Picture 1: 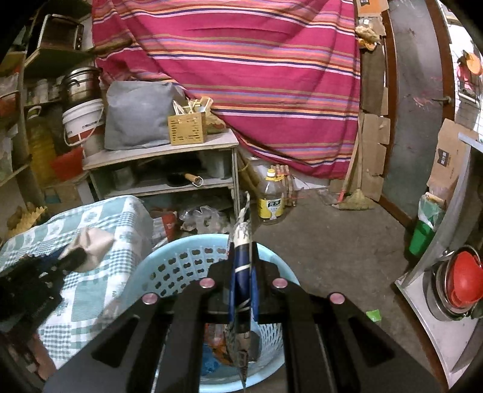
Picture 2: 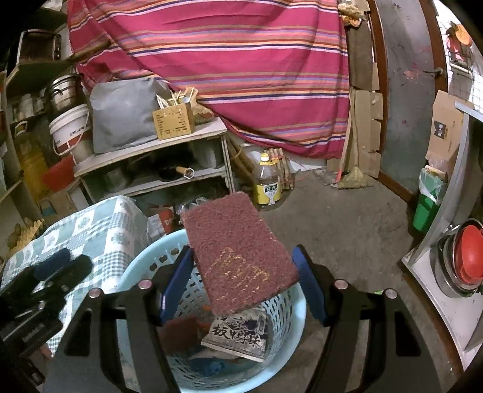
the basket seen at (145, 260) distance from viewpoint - 246 millimetres.
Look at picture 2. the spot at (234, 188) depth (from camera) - 830 millimetres.
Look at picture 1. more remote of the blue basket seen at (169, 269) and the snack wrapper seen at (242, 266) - The blue basket.
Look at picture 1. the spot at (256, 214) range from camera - 1201 millimetres.
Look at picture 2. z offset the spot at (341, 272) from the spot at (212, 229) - 571 millimetres.
